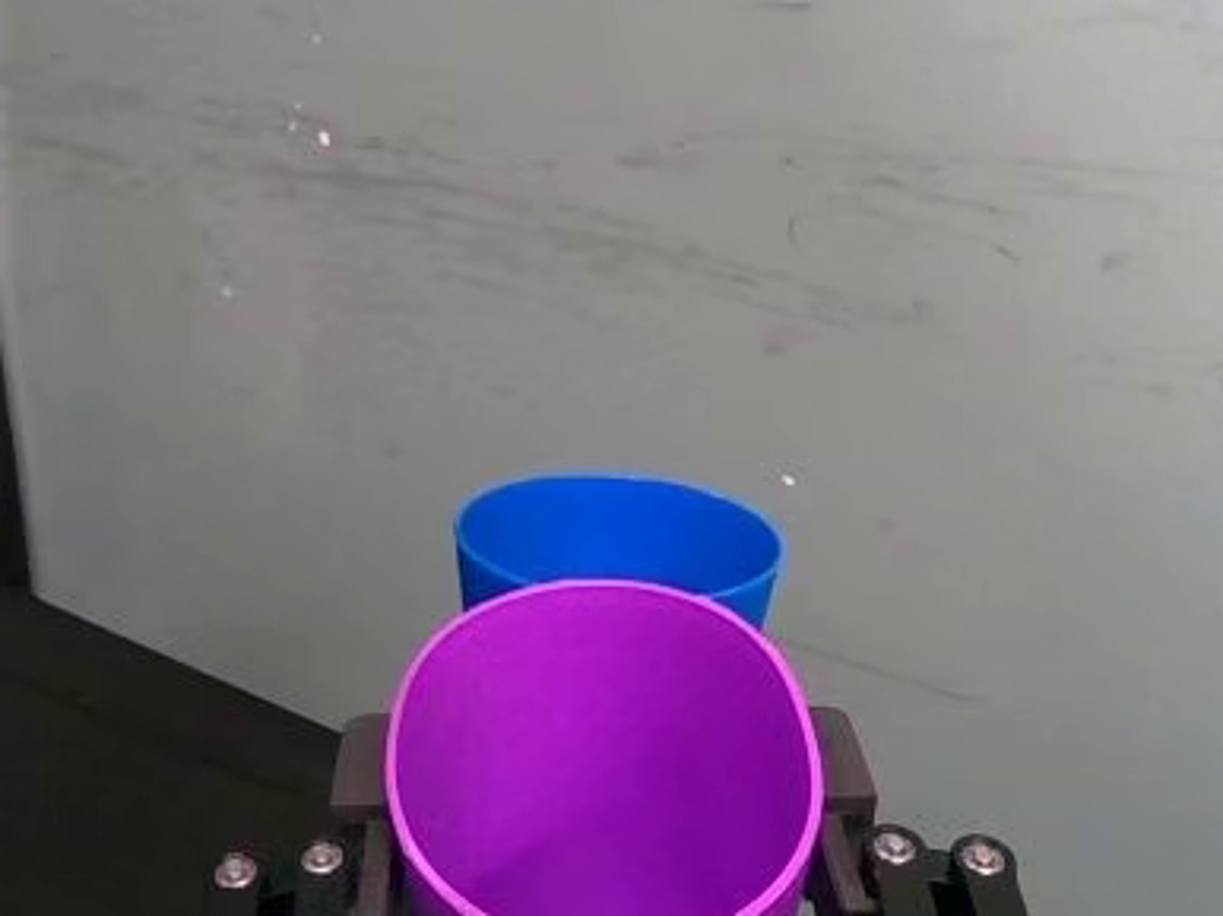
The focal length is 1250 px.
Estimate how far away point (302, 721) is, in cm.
48.7
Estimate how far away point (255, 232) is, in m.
0.83
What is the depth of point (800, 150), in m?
0.61
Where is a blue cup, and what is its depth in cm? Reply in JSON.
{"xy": [619, 537], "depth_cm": 27.3}
